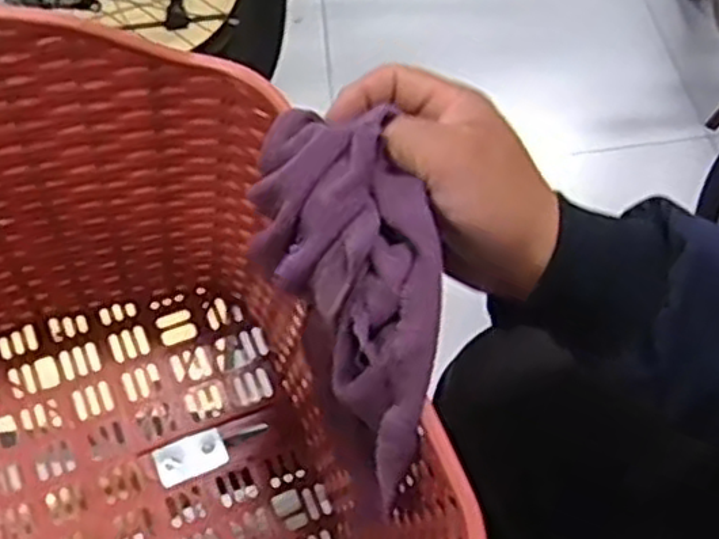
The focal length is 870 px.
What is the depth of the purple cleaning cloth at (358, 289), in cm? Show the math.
Endpoints: (272, 124), (414, 464)
Physical size ≈ 16.9 cm
Size in the image = √((414 - 272)² + (464 - 124)²) = 368 px
Depth = focal length × physical size / size in the image = 870 × 16.9 / 368 = 40.0 cm
